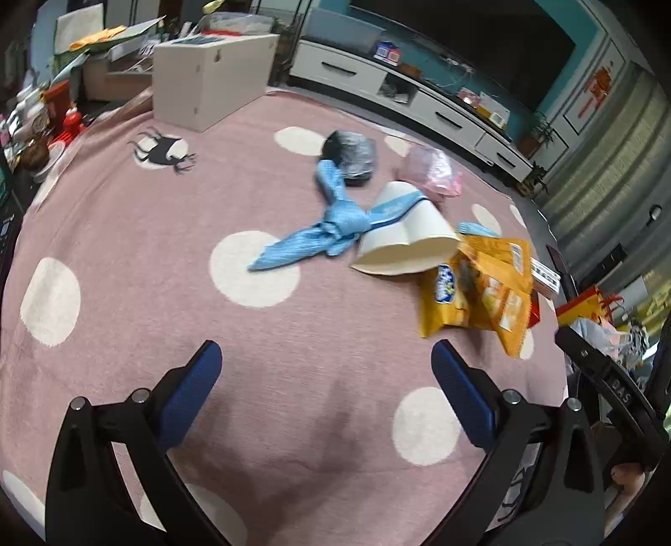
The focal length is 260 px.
From where this photo was taken, how far away is pixel column 472, row 337? A rough figure will do. Reply in plain English.
Roughly 0.23 metres.
From pixel column 333, row 77, how far is pixel column 119, row 190? A rough figure will do. Reply in plain English.
Looks like 1.68 metres.
Compared to pixel column 117, row 259, how much farther from the lens is pixel column 119, row 190? A rough figure will do. Reply in plain English.
I'd say 0.03 metres.
